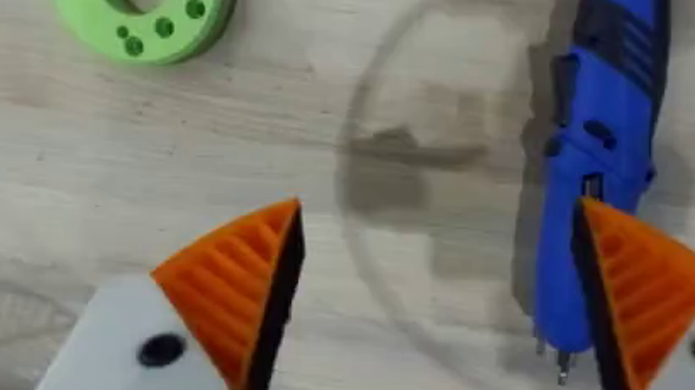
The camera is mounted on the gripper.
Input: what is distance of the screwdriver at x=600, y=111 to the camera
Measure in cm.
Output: 27.8 cm
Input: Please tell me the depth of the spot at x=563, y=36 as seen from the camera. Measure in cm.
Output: 30.9 cm
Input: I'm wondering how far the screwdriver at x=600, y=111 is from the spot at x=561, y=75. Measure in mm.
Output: 26 mm
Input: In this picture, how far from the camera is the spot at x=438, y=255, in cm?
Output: 34.8 cm
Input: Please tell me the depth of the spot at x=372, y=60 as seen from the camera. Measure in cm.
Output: 33.0 cm
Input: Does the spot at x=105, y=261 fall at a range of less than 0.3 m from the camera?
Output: No
